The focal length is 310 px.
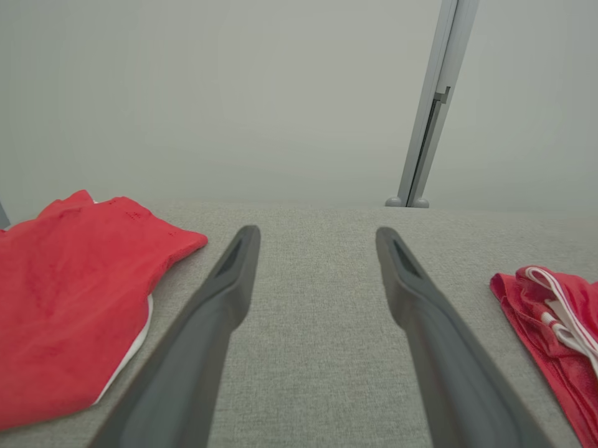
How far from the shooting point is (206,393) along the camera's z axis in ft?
0.221

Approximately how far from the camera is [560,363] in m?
0.192

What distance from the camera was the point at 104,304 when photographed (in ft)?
0.720

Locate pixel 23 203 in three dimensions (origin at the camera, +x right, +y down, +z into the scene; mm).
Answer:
(-644, -48, 745)

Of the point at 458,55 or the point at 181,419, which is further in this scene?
the point at 458,55

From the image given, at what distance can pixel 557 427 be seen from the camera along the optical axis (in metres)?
0.168

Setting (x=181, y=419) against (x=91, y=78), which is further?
(x=91, y=78)

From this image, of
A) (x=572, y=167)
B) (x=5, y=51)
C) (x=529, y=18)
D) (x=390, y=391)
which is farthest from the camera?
(x=572, y=167)

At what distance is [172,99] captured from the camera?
24.23 inches

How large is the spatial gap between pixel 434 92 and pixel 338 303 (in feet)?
1.788

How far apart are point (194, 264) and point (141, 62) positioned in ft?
1.606

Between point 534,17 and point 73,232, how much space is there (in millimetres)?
792

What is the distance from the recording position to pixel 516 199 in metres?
0.718

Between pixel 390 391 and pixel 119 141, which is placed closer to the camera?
pixel 390 391

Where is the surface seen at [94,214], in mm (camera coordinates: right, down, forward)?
(-191, -9, 298)

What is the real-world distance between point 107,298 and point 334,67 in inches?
21.24

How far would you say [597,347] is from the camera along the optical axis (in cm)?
18.0

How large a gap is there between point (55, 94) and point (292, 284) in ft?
2.162

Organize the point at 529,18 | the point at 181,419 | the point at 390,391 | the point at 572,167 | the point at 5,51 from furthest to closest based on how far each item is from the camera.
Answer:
the point at 572,167, the point at 5,51, the point at 529,18, the point at 390,391, the point at 181,419

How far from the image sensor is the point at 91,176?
27.70 inches

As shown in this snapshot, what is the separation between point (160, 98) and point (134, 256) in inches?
17.93

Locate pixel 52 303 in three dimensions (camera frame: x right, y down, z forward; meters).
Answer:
(-0.177, 0.057, 0.230)

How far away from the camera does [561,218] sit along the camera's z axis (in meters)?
0.415
